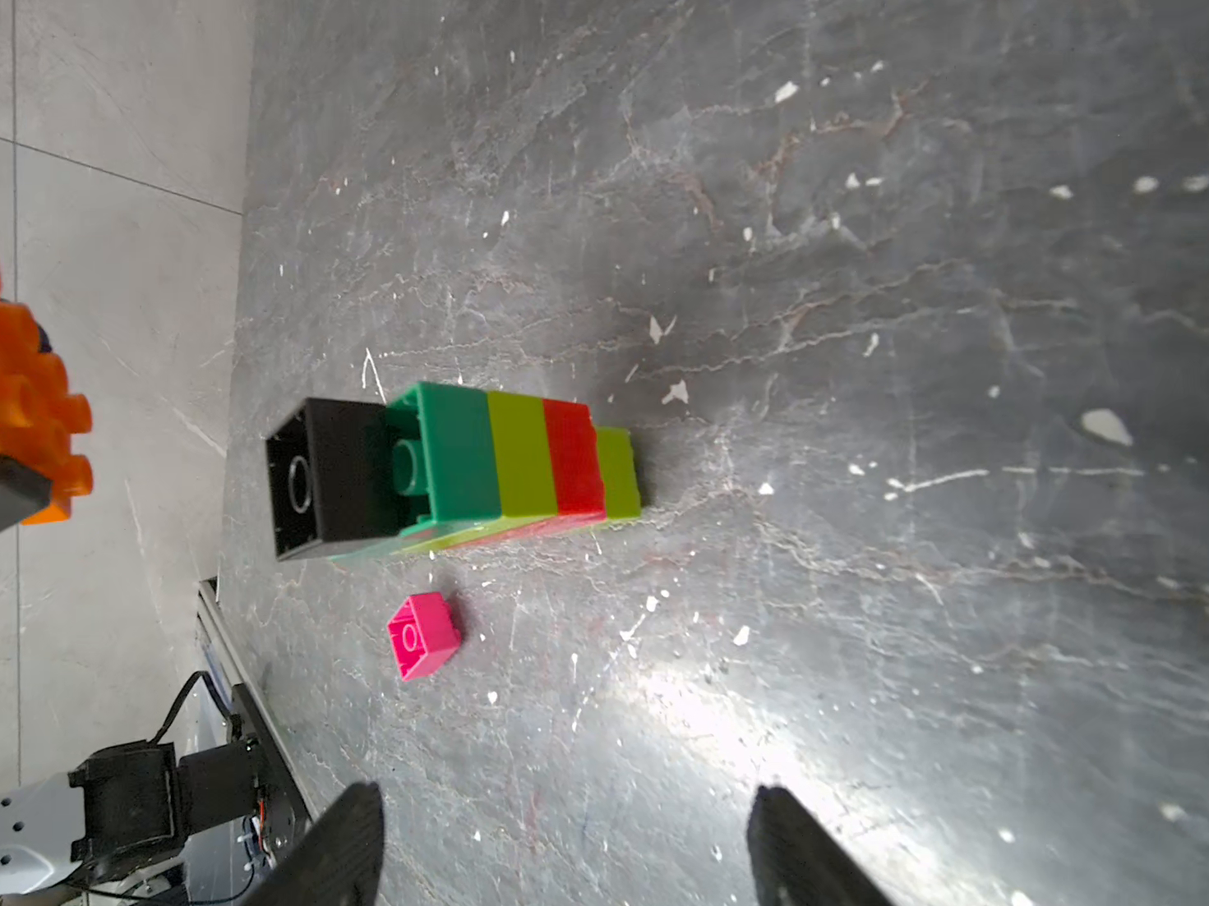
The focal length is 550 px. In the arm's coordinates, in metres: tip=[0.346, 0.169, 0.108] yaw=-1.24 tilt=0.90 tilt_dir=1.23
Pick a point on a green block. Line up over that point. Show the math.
Green block: pixel (616, 439)
Spot straight below the gripper: (811, 690)
Error right in the image ≈ -0.061 m
Error up in the image ≈ 0.074 m
Image right, in the arm's axes = (cos(yaw), sin(yaw)) = (cos(-1.24), sin(-1.24)) = (0.325, -0.946)
Image up, in the arm's axes = (-sin(yaw), cos(yaw)) = (0.946, 0.325)
Move = error right · image right + error up · image up = -0.061 · (0.325, -0.946) + 0.074 · (0.946, 0.325) = (0.050, 0.082) m
Target = tip + move = (0.346, 0.169) + (0.050, 0.082) = (0.396, 0.251) m
Length of the move = √(0.050² + 0.082²) = 0.096 m
Lined up before the move (within 0.02 m)? 0.096 ≥ 0.02, so no
